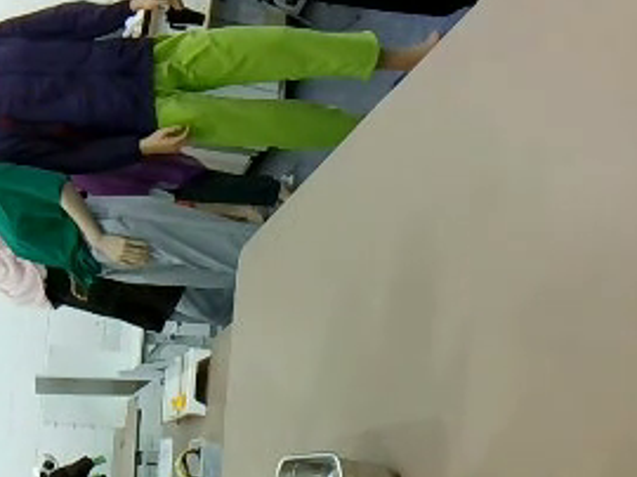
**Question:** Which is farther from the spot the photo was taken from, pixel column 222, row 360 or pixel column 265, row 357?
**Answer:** pixel column 222, row 360

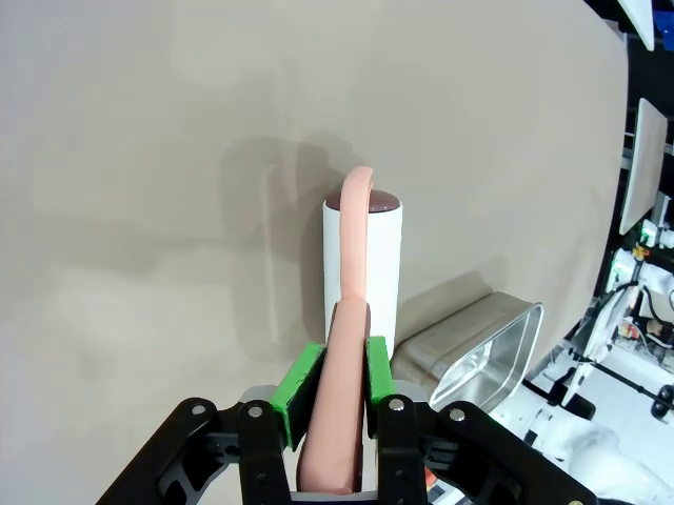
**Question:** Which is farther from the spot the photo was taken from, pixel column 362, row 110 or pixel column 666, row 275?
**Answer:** pixel column 666, row 275

